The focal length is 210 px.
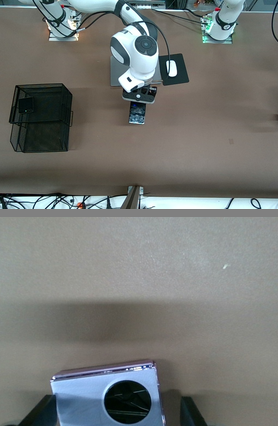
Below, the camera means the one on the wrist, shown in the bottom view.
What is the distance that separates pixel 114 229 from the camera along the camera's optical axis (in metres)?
0.139

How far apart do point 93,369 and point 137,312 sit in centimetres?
5.1

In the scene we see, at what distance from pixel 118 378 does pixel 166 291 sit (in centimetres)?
6.7

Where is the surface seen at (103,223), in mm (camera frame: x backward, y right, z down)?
(-139, -24, -65)

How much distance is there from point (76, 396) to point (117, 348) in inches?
1.67

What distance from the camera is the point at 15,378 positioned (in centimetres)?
15.5

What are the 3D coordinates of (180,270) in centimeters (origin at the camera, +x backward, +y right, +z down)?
(-14.3, 2.8, -3.4)

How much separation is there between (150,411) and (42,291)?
0.111m

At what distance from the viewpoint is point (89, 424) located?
0.143m

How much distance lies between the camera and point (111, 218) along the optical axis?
0.454 ft

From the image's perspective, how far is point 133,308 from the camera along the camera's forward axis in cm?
14.7

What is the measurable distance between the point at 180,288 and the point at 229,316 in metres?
0.039

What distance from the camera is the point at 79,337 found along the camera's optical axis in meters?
0.150

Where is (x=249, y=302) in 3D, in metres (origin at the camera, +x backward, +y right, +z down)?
(-0.146, 0.076, -0.013)

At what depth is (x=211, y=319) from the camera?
14.8cm

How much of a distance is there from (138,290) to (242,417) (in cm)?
12.1

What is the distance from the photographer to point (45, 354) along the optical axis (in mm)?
152

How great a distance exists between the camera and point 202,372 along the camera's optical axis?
0.504 ft
